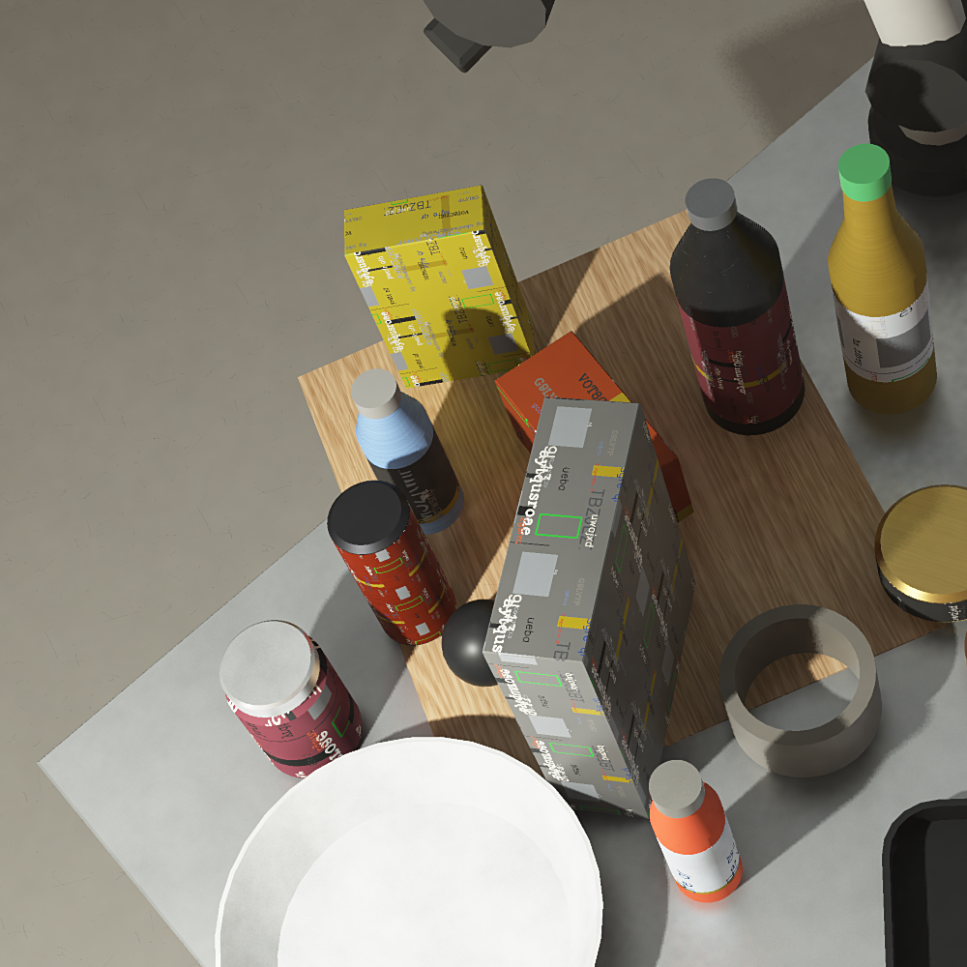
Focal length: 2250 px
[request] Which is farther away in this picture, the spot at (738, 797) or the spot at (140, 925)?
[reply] spot at (140, 925)
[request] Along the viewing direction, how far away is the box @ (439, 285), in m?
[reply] 1.50
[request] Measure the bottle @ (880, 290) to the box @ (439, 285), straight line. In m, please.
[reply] 0.30
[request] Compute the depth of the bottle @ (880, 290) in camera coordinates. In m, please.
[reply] 1.39
